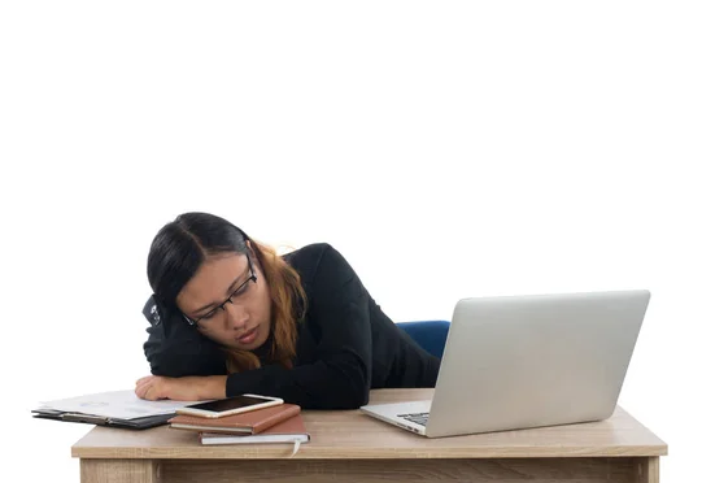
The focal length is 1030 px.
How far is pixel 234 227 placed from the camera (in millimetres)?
2759

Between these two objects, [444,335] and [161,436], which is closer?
[161,436]

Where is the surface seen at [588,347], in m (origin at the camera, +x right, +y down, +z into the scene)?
(0.52, 0.23, 2.24)

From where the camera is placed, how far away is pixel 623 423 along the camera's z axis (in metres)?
2.31

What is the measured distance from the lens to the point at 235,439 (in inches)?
82.6

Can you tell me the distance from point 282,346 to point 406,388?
0.36m

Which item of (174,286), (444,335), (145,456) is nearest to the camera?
(145,456)

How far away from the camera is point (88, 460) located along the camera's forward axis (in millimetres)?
2081

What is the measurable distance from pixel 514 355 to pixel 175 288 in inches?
36.9

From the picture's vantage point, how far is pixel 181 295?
8.68 ft

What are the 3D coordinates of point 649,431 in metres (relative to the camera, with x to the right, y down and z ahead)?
(0.64, 0.41, 2.22)

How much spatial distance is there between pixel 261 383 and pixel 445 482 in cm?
53

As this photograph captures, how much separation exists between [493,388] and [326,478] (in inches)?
16.2

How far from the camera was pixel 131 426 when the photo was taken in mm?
2236

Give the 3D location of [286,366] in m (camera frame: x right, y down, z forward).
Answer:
(-0.17, 0.34, 2.76)

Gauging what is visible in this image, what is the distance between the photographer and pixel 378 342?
3.01 metres

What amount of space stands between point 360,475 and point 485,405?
32 centimetres

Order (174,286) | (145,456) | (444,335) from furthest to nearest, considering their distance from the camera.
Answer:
(444,335) → (174,286) → (145,456)

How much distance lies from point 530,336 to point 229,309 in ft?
2.78

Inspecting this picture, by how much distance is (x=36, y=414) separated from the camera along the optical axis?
235cm

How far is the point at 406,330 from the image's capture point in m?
3.37

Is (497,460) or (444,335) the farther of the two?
(444,335)

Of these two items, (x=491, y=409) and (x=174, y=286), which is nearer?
(x=491, y=409)
